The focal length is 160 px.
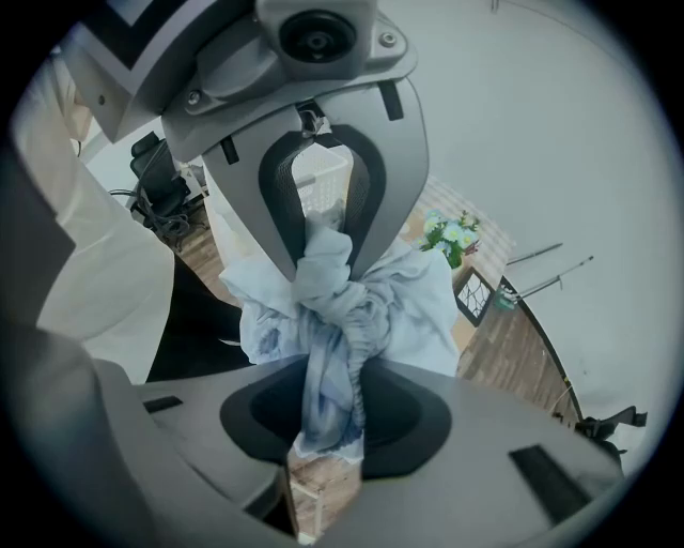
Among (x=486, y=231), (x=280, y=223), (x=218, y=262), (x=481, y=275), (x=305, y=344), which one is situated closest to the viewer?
(x=280, y=223)

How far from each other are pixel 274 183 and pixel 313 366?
104 mm

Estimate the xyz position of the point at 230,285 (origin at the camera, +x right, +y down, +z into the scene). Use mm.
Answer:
(-93, 12, 119)

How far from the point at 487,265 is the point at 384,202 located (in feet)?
1.979

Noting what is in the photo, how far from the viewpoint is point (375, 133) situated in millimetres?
47

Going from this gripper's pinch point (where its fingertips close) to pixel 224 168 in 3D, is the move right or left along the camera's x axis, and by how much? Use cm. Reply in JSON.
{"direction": "left", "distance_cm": 4.3}

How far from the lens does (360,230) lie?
0.081 metres

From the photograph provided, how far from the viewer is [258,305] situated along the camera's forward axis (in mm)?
118

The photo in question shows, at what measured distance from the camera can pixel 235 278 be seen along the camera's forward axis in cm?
11.7

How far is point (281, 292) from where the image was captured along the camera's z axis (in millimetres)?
112

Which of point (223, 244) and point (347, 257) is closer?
point (347, 257)

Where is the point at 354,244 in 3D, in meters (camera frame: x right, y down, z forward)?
(0.007, -0.015, 0.087)

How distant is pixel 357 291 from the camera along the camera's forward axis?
9.7 centimetres

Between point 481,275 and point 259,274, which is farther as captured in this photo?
point 481,275

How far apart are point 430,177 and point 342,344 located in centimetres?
89.3

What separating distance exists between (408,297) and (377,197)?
6.8cm

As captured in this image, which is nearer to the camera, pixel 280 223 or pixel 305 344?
pixel 280 223

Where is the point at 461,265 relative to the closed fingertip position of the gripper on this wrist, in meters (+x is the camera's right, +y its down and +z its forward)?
(0.296, -0.065, 0.230)

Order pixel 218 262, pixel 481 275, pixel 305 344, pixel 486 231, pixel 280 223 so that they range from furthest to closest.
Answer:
pixel 218 262 > pixel 486 231 > pixel 481 275 > pixel 305 344 > pixel 280 223

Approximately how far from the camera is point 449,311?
0.102 metres

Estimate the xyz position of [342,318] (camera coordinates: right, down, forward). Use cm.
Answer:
(0.1, 2.8, 9.3)

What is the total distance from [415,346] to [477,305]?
0.409m

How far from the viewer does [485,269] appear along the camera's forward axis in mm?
427

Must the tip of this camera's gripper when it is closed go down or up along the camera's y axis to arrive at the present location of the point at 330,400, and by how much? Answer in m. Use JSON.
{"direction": "down", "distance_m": 0.025}

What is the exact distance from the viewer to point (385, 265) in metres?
0.109

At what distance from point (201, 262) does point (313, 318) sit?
1768mm

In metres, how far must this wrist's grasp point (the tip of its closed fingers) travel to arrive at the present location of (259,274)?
0.077
